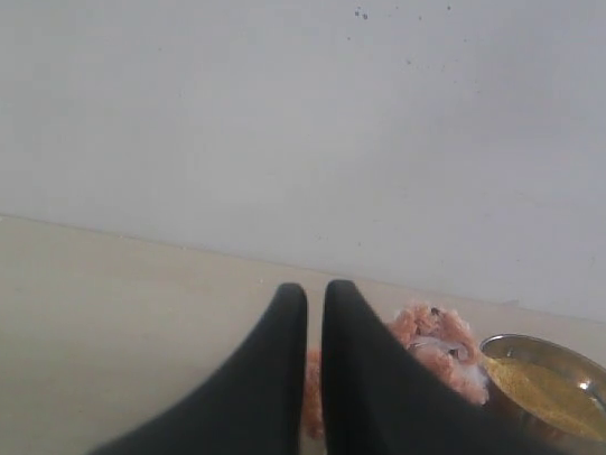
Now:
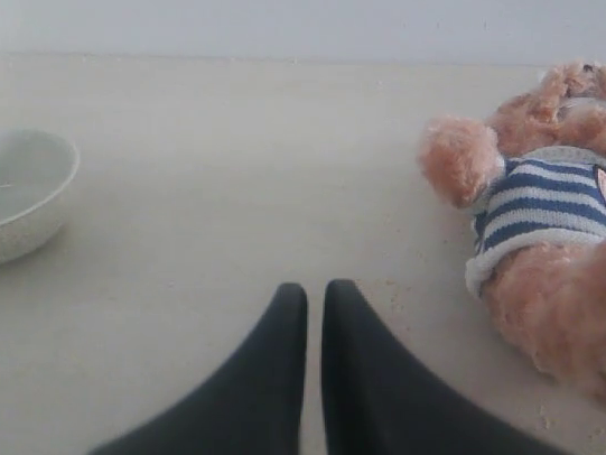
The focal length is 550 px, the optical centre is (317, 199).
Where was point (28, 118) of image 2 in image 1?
out of view
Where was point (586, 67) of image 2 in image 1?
[433, 311]
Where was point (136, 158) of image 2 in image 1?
out of view
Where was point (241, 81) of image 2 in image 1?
[126, 260]
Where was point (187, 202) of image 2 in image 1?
[36, 391]
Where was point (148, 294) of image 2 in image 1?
out of view
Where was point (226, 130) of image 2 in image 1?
[99, 312]
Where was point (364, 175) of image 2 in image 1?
hidden
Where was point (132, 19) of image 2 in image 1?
[27, 183]
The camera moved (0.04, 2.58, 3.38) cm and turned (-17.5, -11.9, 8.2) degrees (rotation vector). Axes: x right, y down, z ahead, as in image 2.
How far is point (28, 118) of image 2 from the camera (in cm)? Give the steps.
Same point in image 1: out of view, so can't triangulate
Estimated depth ≈ 57.0 cm
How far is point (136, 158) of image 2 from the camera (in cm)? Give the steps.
Same point in image 1: out of view, so can't triangulate
Estimated depth ≈ 50.4 cm
